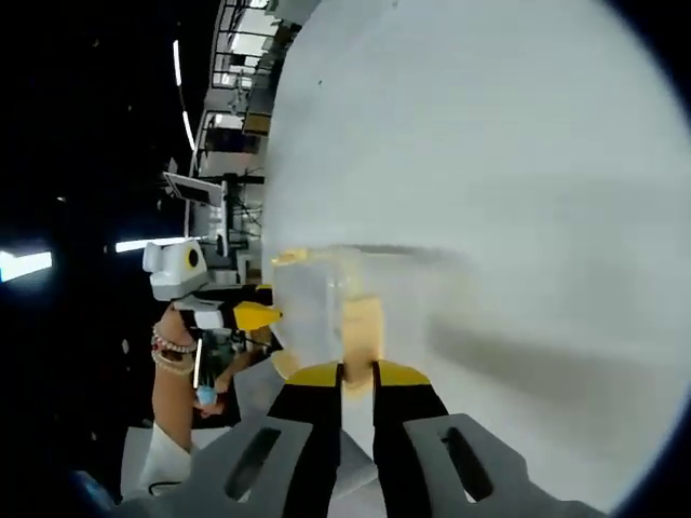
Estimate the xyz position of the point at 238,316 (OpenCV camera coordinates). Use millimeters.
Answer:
(-121, 56, 213)

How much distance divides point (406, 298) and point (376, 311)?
0.227 ft

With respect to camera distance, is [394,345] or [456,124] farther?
[394,345]

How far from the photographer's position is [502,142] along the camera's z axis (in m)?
0.099

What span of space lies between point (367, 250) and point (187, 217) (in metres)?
5.098

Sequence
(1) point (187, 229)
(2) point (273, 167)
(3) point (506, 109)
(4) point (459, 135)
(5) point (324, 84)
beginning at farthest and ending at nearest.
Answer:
(1) point (187, 229) > (2) point (273, 167) > (5) point (324, 84) > (4) point (459, 135) > (3) point (506, 109)

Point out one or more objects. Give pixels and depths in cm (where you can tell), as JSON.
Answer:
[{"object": "container", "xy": [312, 309]}, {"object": "yellow latch", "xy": [362, 329], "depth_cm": 11.4}]

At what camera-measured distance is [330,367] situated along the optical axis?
104 millimetres

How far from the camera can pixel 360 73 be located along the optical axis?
0.216 m

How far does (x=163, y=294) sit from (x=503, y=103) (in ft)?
1.214

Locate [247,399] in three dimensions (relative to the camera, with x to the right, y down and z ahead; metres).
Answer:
(-0.259, 0.335, 0.442)

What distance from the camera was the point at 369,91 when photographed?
203 millimetres

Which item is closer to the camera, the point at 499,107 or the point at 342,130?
the point at 499,107

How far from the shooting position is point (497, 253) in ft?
0.368

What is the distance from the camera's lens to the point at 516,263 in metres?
0.102

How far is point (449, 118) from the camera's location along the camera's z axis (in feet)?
0.420

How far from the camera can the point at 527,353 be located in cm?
9.2

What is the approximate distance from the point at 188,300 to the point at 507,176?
32.4 centimetres
